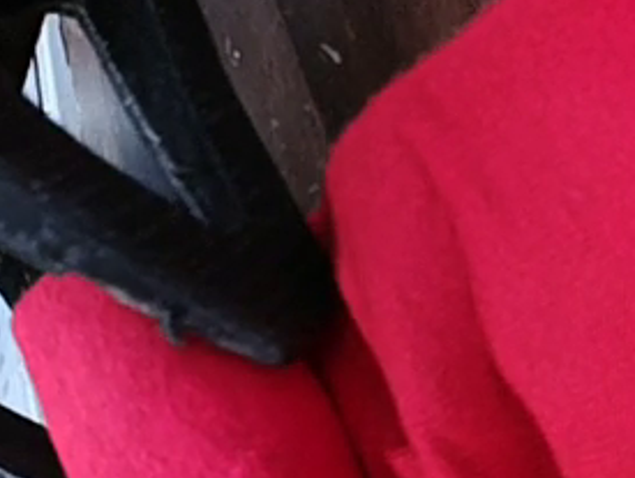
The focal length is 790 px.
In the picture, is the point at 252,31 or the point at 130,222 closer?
the point at 130,222

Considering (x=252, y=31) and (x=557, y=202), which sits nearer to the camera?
(x=557, y=202)

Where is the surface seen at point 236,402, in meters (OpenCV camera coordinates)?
(-0.009, 0.018, 0.085)

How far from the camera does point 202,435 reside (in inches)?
3.30

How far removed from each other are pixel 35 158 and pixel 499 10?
4.9 centimetres

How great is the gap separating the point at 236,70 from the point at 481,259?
0.070 m

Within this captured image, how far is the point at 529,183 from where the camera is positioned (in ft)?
0.237

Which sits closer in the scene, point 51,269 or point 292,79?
point 51,269

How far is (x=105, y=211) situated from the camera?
0.079 m

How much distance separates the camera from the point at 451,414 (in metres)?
0.076

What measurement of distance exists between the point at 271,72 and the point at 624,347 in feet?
0.249

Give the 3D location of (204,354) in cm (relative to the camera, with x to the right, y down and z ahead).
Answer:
(-1.3, 1.3, 8.8)

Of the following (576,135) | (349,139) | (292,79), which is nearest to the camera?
(576,135)

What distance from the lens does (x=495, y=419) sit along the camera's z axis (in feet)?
0.242

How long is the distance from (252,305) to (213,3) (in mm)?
75

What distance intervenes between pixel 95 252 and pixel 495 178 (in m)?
0.041

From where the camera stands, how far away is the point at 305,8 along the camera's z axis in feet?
0.375

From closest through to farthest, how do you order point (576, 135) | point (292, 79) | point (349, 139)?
point (576, 135), point (349, 139), point (292, 79)

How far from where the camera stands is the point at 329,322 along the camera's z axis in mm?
92

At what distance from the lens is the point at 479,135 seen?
7.7cm

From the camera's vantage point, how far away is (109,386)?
0.087 m

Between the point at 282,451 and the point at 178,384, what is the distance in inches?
0.54

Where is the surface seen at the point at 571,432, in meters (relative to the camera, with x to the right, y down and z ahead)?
(0.023, 0.018, 0.068)
